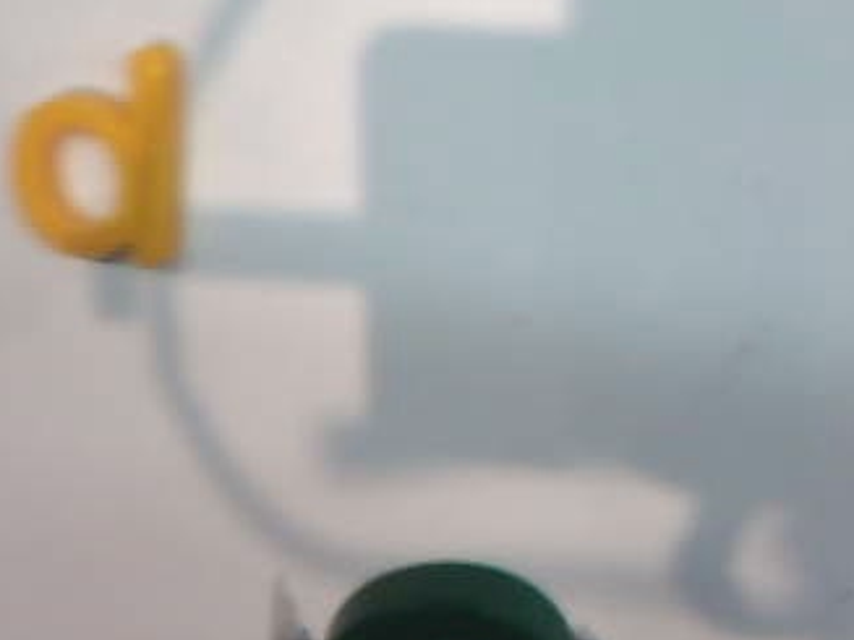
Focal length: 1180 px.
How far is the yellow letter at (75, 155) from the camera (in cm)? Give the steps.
Physical span: about 2.5 cm
Endpoints: (14, 155), (181, 155)
Apparent span = 181 - 14 = 167 px
Depth = focal length * physical span / apparent span = 1180 * 2.5 / 167 = 17.7 cm
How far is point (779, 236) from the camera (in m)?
0.163
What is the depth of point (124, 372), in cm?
18.2
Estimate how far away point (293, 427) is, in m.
0.181
